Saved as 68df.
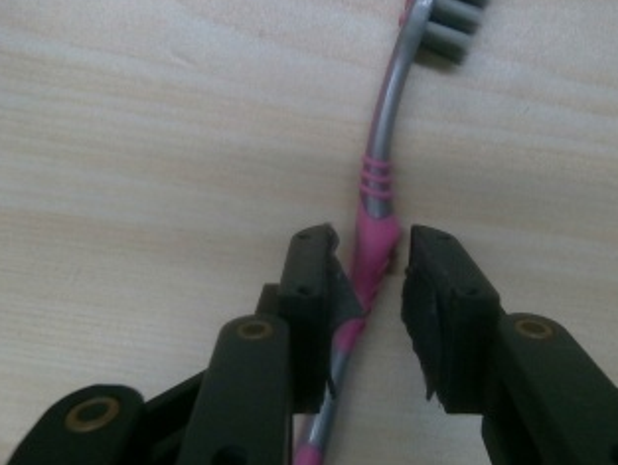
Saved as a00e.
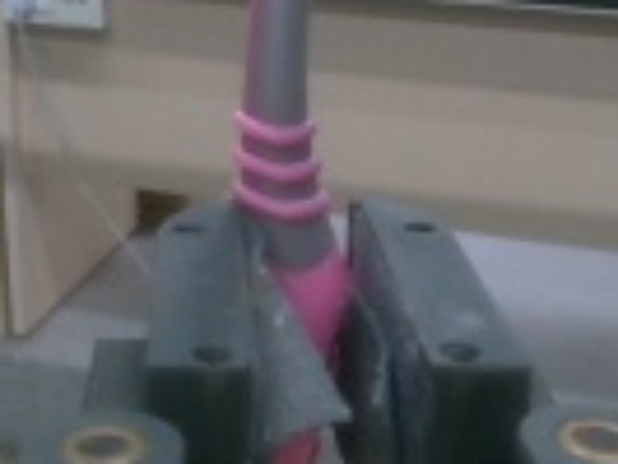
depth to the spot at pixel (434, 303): 8.7 centimeters
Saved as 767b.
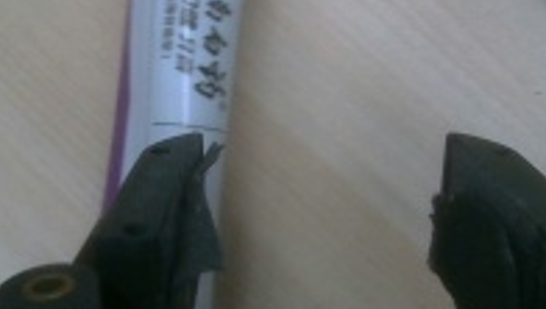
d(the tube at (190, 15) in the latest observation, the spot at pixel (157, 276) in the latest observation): 6.9 centimeters
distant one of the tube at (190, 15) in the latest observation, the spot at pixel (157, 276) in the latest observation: the tube at (190, 15) in the latest observation
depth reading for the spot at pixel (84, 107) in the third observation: 15.9 centimeters
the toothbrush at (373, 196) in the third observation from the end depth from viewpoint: 11.2 centimeters
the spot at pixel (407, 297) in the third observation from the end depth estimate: 9.4 centimeters
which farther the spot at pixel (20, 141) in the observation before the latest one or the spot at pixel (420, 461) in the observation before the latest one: the spot at pixel (20, 141) in the observation before the latest one
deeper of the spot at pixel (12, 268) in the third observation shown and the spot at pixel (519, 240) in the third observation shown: the spot at pixel (12, 268) in the third observation shown
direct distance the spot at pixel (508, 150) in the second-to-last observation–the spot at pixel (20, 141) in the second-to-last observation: 74.5 centimeters
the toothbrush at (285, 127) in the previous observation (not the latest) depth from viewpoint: 9.7 centimeters
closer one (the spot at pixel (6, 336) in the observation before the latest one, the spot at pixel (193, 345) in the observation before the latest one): the spot at pixel (193, 345) in the observation before the latest one
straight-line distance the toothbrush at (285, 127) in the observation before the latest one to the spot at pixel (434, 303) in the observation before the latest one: 2.3 centimeters
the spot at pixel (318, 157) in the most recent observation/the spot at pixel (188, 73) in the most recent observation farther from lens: the spot at pixel (318, 157) in the most recent observation
